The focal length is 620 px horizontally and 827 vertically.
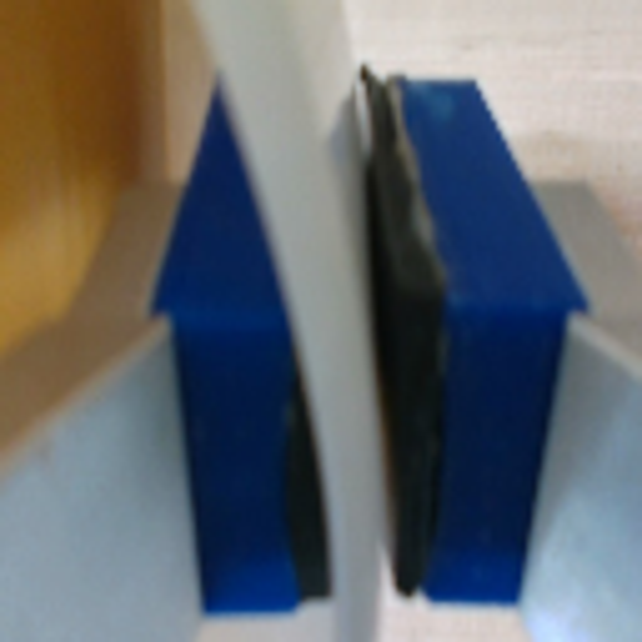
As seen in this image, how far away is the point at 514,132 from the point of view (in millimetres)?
274

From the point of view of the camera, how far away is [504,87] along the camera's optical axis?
27.2 cm

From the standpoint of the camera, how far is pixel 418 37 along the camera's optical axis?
267mm

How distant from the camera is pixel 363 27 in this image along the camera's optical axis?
0.873 feet

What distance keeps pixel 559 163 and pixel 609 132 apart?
0.076ft

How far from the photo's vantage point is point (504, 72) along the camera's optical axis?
27.0cm

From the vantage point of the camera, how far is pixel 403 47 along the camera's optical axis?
0.268m

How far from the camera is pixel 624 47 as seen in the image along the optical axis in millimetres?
267

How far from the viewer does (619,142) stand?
27.7 cm

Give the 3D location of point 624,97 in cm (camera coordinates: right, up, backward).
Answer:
(13.2, 7.2, -27.3)

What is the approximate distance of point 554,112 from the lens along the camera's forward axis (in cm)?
27.4

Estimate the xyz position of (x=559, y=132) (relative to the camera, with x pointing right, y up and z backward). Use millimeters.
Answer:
(105, 62, -275)

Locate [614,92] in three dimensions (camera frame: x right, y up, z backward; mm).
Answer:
(127, 74, -272)

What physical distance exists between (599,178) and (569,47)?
4.6 centimetres
